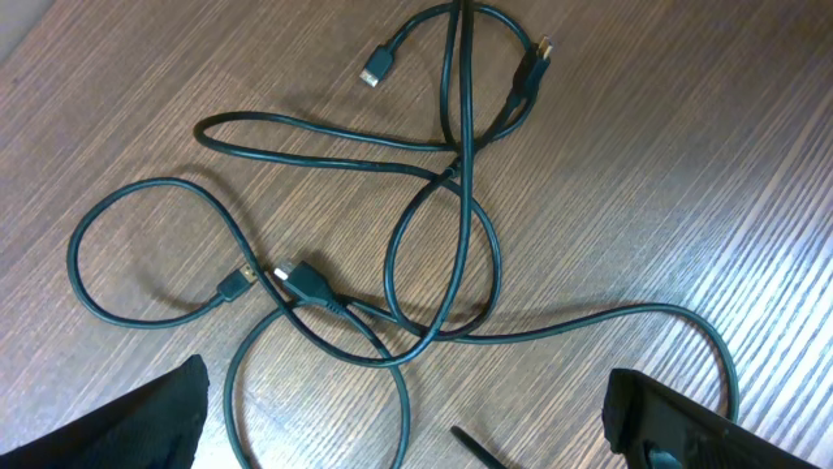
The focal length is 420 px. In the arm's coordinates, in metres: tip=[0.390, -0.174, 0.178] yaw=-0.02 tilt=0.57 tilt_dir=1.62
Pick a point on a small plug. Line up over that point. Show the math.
Small plug: pixel (236, 284)
Going straight down, the gripper lands at: (424, 326)
Offset right in the image ≈ -0.129 m
Offset up in the image ≈ 0.025 m
Image right, in the arm's axes = (cos(yaw), sin(yaw)) = (cos(-0.02), sin(-0.02)) = (1.000, -0.020)
Image up, in the arm's axes = (-sin(yaw), cos(yaw)) = (0.020, 1.000)
Move = offset right × image right + offset up × image up = -0.129 × (1.000, -0.020) + 0.025 × (0.020, 1.000) = (-0.129, 0.028) m
Target = tip + move = (0.390, -0.174) + (-0.129, 0.028) = (0.261, -0.146) m
Length of the move = √((-0.129)² + 0.028²) = 0.132 m
Already lined up (within 0.02 m)? 0.132 ≥ 0.02, so no
